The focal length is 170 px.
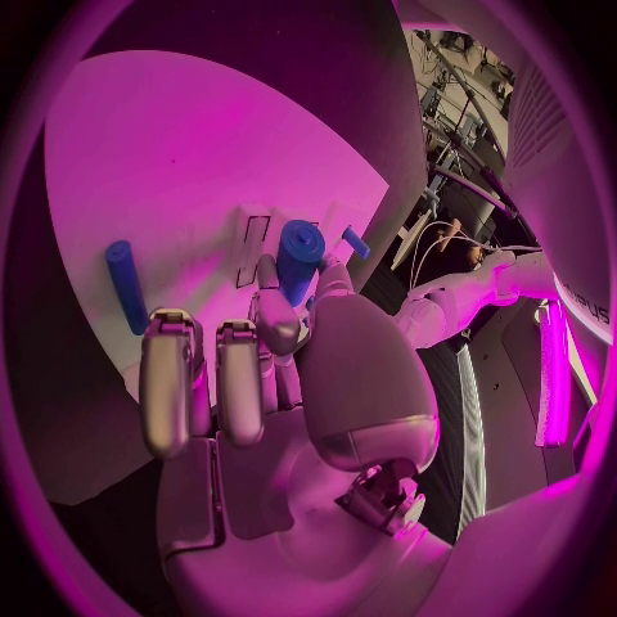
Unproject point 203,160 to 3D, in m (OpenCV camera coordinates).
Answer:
(-0.052, -0.061, 0.068)

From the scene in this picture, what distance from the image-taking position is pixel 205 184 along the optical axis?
0.252ft

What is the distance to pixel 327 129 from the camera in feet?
0.354

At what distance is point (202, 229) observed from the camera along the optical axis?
0.093m

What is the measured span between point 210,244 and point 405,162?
0.354 metres

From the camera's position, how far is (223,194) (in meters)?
0.089

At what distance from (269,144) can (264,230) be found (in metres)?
0.049

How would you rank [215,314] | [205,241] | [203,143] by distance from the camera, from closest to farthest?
[203,143] → [205,241] → [215,314]

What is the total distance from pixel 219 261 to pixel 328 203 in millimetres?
121

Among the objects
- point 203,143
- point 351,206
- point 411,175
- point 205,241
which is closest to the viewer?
point 203,143

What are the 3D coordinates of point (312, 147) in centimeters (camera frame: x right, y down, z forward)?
(0.7, -9.9, 11.1)

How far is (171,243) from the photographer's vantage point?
81 millimetres

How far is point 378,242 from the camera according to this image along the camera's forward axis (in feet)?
1.552

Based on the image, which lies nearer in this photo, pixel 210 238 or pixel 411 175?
pixel 210 238

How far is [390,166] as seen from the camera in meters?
0.222

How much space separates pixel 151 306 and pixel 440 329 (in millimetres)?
430

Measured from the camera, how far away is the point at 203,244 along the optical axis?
100 mm

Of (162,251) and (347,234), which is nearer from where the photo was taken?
(162,251)

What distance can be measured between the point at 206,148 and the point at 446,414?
7.588ft

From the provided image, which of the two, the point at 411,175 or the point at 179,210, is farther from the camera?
the point at 411,175

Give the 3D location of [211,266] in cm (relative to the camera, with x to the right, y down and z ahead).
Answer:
(-6.8, -2.4, 11.5)

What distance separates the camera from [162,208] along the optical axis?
6.6 centimetres

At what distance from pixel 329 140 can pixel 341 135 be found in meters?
0.016
